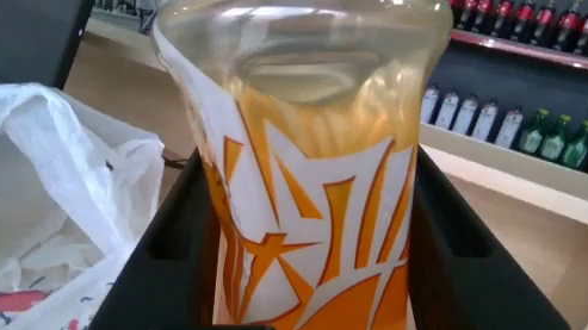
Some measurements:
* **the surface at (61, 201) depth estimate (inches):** 12.2
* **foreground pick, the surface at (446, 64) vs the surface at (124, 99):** surface at (124, 99)
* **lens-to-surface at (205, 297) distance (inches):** 3.2
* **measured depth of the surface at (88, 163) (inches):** 11.5
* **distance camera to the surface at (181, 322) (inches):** 2.6
